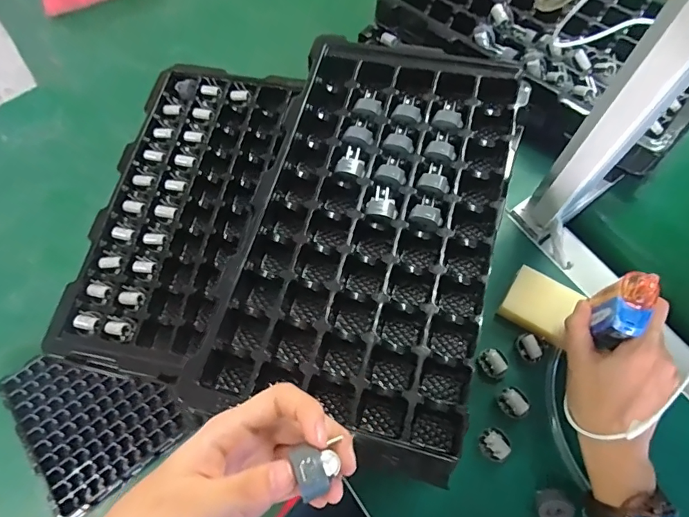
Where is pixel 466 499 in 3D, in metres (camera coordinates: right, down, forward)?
(0.106, 0.210, 0.382)

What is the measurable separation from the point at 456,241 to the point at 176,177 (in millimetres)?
318

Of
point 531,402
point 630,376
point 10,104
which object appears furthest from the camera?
point 10,104

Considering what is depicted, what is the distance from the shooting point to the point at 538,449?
0.381 m

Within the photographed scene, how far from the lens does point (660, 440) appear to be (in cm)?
41.2

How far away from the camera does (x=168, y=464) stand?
235 millimetres

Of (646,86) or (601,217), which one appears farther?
(601,217)

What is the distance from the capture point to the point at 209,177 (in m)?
0.493

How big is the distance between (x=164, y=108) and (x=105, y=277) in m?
0.210

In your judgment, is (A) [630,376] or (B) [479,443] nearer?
(A) [630,376]

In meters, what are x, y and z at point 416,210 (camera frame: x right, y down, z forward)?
(0.060, -0.040, 0.367)

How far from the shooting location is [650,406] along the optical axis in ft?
1.057

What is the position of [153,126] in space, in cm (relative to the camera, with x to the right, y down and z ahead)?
(-22.0, -15.2, 51.3)

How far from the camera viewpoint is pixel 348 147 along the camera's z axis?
39.3 cm

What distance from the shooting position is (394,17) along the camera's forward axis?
52.3 cm

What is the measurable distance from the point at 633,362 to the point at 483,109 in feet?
0.787

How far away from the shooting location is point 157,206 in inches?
18.85

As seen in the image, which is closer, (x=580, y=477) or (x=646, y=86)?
(x=646, y=86)

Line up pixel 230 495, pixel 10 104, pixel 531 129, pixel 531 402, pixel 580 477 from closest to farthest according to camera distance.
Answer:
1. pixel 230 495
2. pixel 580 477
3. pixel 531 402
4. pixel 531 129
5. pixel 10 104

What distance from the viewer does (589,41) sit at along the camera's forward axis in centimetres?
47.3

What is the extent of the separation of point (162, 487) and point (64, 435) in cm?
116.0

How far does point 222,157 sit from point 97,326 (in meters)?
0.220

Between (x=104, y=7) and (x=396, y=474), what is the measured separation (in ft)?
7.419
